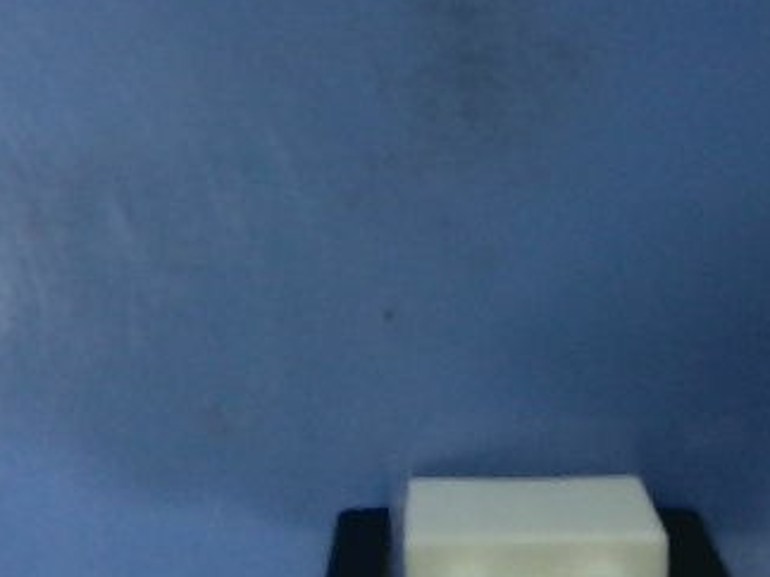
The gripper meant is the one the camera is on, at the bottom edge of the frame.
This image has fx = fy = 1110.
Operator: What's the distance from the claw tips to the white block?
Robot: 2.0 cm
